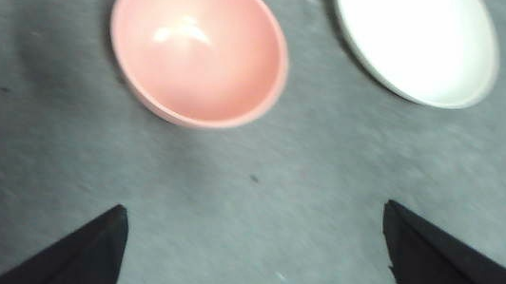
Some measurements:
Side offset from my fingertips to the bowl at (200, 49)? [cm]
4.7 cm left
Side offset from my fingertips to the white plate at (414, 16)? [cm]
16.9 cm right
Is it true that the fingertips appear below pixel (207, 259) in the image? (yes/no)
no
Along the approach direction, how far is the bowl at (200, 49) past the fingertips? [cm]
about 23.5 cm
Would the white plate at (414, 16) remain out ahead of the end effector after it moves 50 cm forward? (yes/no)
no
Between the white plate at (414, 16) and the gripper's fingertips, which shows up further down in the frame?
the gripper's fingertips
